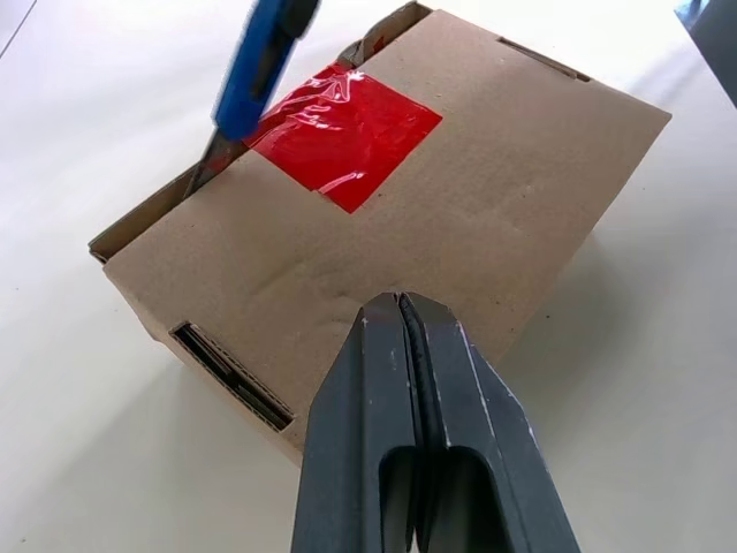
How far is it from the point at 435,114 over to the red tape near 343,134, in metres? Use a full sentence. The red tape near 343,134 lies at a distance from the point at 435,114 of about 0.028m.
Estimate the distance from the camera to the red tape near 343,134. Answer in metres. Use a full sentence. From where the picture was taken, the red tape near 343,134 is about 0.128m away.
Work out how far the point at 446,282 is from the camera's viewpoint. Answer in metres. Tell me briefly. The point at 446,282 lies at roughly 0.105m from the camera.
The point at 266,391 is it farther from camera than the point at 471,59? no
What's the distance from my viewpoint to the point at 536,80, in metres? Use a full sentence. Seen from the camera, the point at 536,80 lies at a depth of 0.138m.
